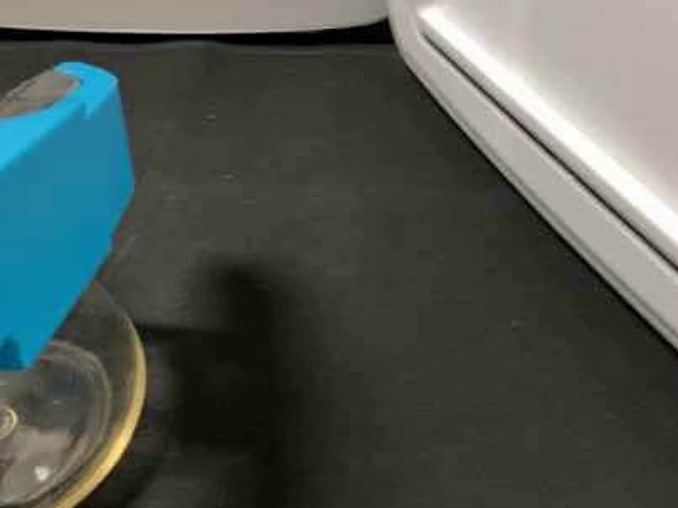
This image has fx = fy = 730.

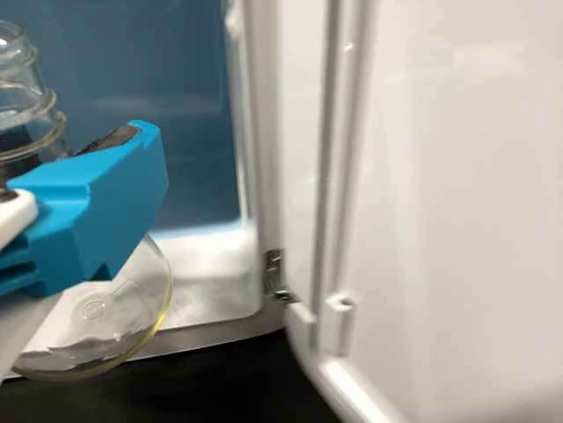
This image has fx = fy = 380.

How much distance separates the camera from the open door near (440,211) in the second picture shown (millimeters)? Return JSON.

{"result_mm": 113}

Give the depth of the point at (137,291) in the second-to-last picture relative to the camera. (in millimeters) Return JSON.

{"result_mm": 242}

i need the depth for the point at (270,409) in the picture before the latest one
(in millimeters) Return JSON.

{"result_mm": 209}

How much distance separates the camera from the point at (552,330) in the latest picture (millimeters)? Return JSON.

{"result_mm": 97}

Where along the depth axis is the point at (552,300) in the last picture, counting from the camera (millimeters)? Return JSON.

{"result_mm": 95}

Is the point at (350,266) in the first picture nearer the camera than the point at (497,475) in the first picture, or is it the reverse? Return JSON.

{"result": "point at (497,475) in the first picture"}

